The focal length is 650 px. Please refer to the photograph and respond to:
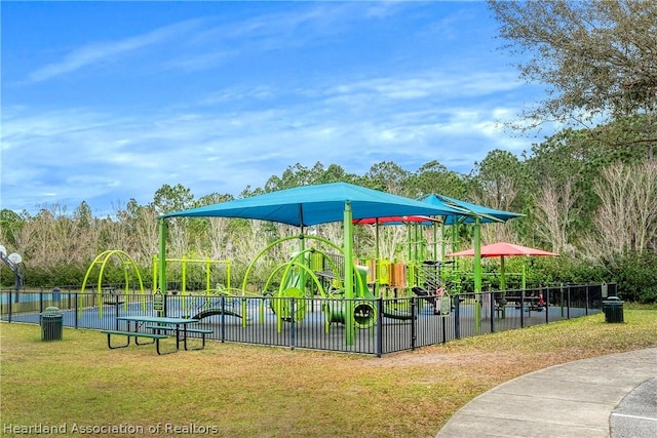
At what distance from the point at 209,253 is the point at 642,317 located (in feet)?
108

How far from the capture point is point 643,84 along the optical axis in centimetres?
1363

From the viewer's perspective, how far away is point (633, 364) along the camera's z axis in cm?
1189

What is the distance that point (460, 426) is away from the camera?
7.47m

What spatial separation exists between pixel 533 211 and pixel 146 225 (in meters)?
30.1

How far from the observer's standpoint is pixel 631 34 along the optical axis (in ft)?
42.5

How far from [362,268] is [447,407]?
37.3 feet

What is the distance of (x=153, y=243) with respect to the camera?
48.9 metres

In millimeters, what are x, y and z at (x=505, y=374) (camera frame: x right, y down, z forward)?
(2911, 2565, 10734)

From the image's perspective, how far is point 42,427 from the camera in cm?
754

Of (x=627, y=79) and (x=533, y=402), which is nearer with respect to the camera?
(x=533, y=402)

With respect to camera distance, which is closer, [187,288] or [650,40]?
[650,40]

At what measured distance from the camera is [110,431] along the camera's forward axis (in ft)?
24.1

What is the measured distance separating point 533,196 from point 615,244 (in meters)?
13.2

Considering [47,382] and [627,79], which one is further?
[627,79]

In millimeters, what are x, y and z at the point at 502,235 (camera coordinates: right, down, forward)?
(11534, 1089, 43281)

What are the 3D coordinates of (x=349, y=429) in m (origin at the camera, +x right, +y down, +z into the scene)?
(0.24, 2.39, 7.43)

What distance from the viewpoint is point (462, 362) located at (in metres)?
12.0

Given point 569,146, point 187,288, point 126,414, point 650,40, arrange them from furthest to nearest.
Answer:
point 187,288
point 569,146
point 650,40
point 126,414

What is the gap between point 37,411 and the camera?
8.30 metres

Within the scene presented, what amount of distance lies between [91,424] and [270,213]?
12.6 metres

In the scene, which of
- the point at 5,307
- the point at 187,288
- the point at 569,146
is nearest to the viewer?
the point at 569,146

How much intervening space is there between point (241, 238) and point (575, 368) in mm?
36381
